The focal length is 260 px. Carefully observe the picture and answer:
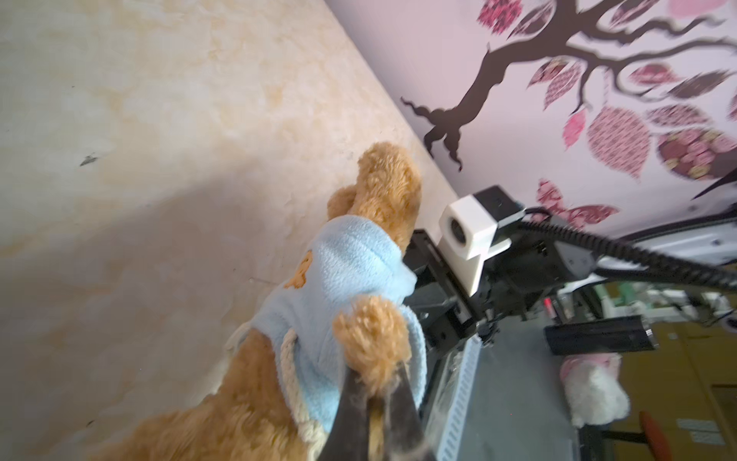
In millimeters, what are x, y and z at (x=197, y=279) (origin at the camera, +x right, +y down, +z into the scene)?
(-175, 56, 258)

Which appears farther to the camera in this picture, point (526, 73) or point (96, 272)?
point (526, 73)

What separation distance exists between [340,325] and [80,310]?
25.2 cm

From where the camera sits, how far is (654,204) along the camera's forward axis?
553mm

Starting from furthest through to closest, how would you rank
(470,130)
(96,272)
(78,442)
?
(470,130)
(96,272)
(78,442)

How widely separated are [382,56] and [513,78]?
329mm

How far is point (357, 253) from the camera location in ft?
0.492

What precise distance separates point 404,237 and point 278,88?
0.360 m

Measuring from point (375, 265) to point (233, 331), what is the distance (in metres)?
0.196

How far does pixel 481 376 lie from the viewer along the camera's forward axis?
1.536 ft

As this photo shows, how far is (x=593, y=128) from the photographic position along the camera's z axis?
545mm

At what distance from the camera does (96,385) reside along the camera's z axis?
0.634 ft

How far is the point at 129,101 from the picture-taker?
0.279 metres

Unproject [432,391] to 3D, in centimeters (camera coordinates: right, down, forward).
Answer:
(9.1, 24.2, 38.7)

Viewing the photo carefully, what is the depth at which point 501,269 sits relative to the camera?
254 mm

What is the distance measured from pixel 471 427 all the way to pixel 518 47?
681 millimetres

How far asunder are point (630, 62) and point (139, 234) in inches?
31.09

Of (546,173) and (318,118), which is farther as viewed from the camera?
(546,173)

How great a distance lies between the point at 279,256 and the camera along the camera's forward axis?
1.049ft

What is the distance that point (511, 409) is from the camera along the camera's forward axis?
48.6 centimetres

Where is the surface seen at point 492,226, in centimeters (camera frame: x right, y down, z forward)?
(7.7, 0.4, 16.4)

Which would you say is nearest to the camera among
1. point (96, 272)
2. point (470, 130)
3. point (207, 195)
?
point (96, 272)

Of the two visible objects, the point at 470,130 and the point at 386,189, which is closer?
the point at 386,189
